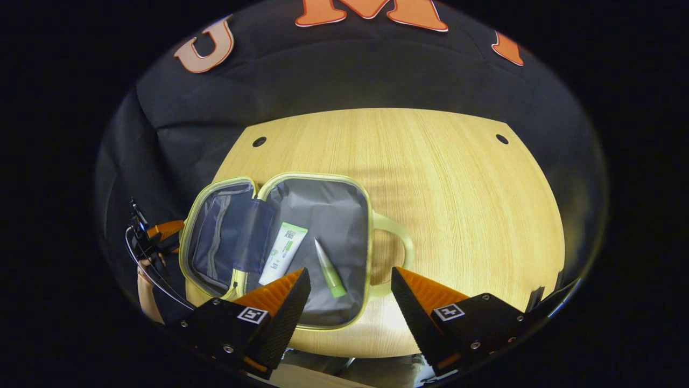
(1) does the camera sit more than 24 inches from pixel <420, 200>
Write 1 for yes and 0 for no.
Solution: 0
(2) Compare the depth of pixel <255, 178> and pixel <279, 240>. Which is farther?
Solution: pixel <255, 178>
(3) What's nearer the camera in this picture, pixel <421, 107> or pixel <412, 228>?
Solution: pixel <412, 228>
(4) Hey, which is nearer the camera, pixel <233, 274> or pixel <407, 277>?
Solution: pixel <407, 277>
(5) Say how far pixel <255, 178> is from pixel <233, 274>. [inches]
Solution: 12.0 inches
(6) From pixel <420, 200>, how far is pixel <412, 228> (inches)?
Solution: 2.9 inches
